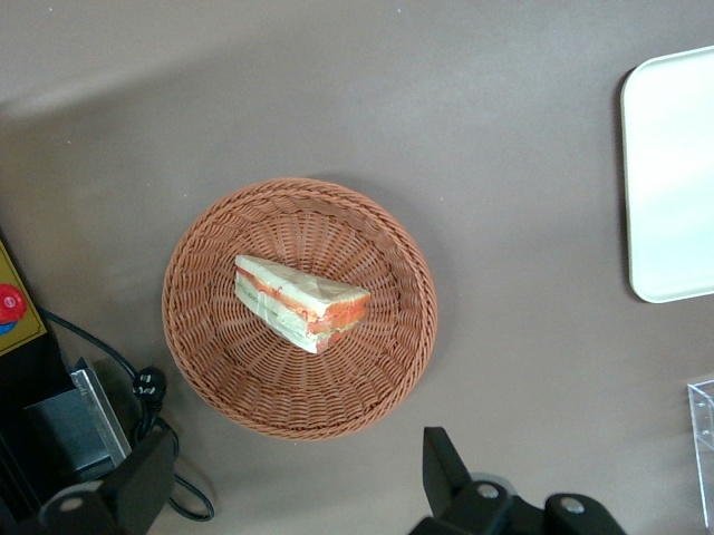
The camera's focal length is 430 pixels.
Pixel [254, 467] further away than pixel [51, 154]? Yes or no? Yes
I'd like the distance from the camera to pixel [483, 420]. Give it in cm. 53.8 cm
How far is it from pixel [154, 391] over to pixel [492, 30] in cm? 54.7 cm
